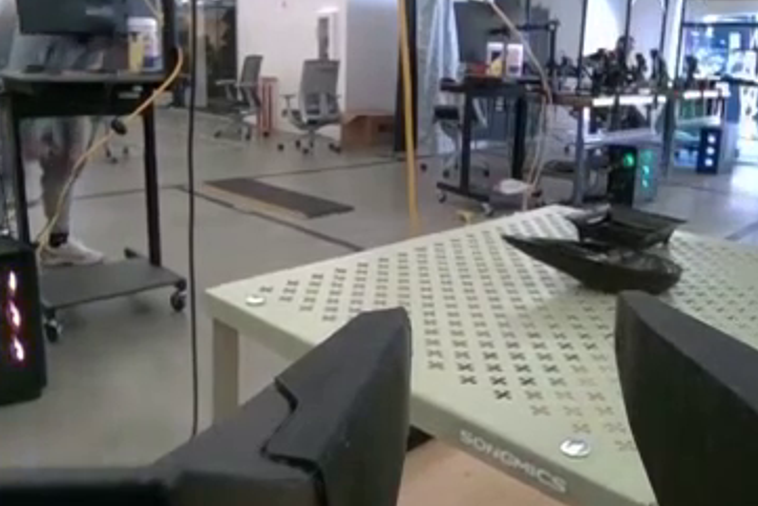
Compared with the fingertips, the stand located at (460, 328) sits off to the side by 0.004 metres left.
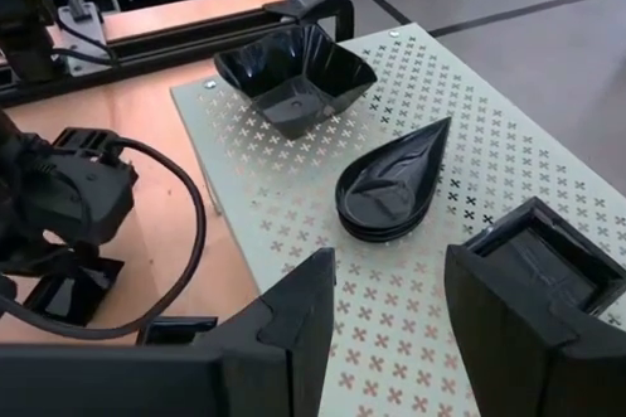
Compared with the fingertips, the wavy plate located at (295, 76) sits off to the side by 0.052 metres left.
